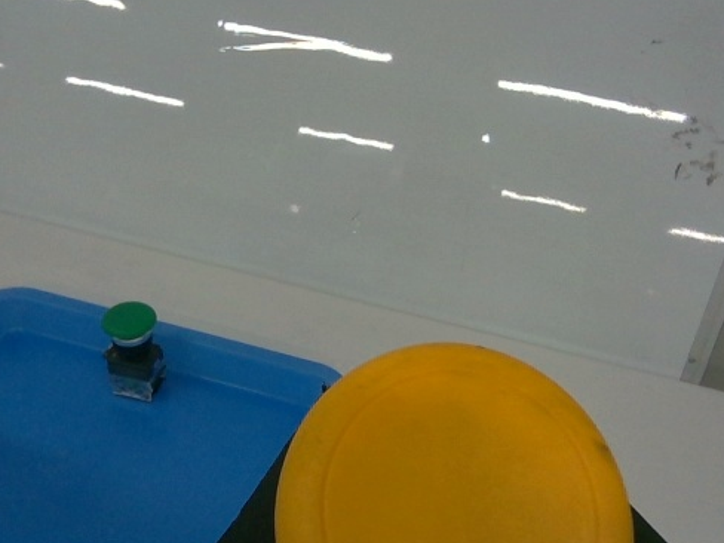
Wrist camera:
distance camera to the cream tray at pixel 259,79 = Cream tray not found
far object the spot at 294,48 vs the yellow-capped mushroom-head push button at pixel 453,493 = The spot at 294,48
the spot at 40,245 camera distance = 61 centimetres
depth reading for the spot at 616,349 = 60 centimetres
